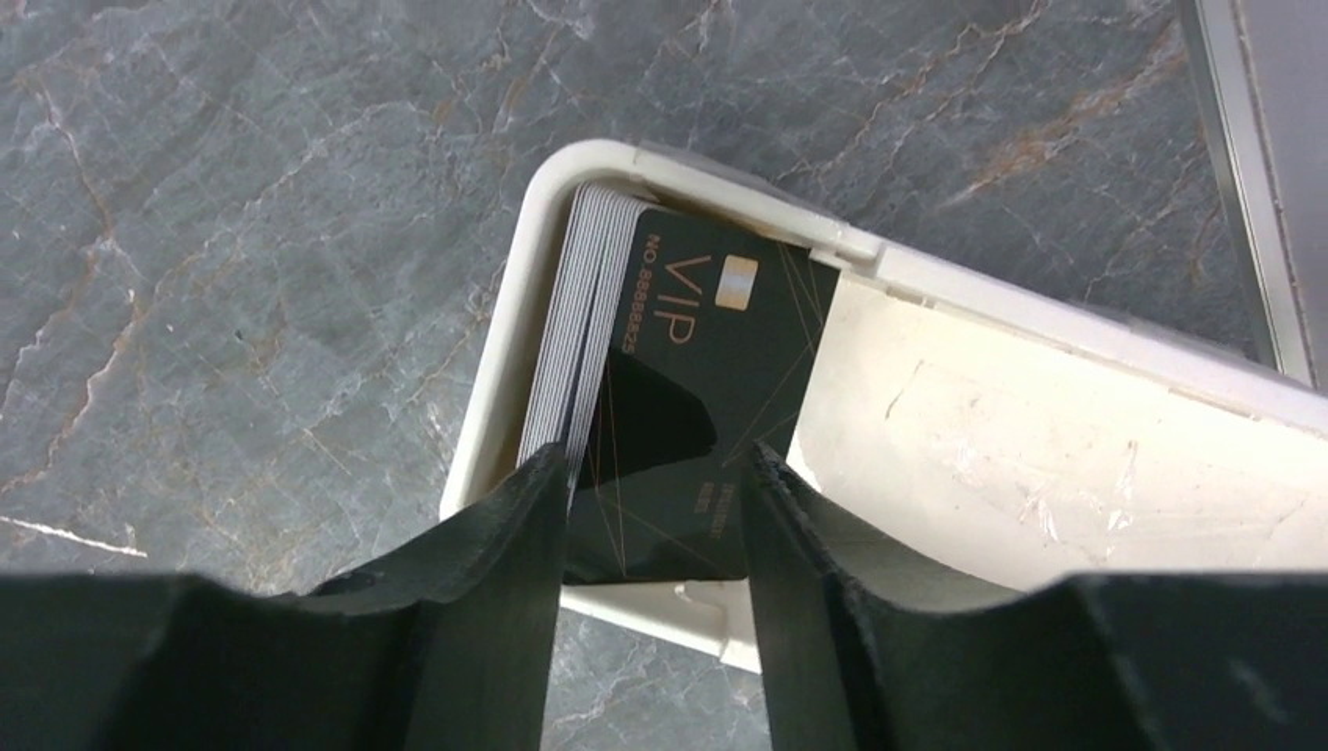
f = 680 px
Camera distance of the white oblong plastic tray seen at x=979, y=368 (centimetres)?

19.4

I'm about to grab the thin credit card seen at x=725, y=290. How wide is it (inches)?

1.8

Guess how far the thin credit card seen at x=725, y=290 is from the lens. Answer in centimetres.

14.4

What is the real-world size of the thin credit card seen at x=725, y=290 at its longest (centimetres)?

8.1

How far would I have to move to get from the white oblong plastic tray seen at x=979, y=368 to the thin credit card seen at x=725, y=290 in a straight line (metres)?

0.094

